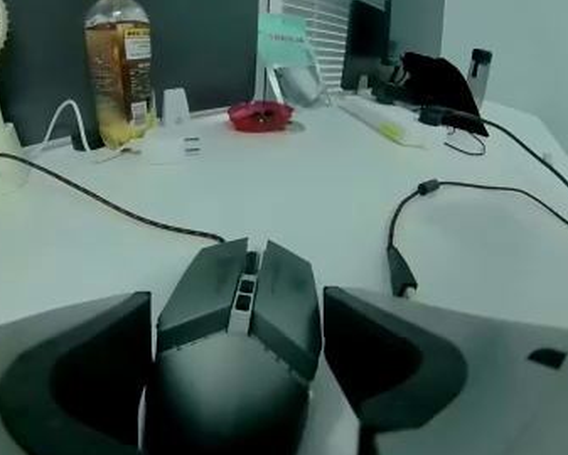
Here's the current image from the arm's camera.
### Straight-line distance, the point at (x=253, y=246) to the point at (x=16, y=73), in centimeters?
~31.2 centimeters

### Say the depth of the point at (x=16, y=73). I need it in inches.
~5.8 inches

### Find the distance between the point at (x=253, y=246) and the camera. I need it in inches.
~6.6 inches

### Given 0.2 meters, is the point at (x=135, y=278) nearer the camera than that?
yes

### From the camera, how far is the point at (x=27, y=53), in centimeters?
~14.4 centimeters

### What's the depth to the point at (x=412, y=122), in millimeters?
~361 millimeters

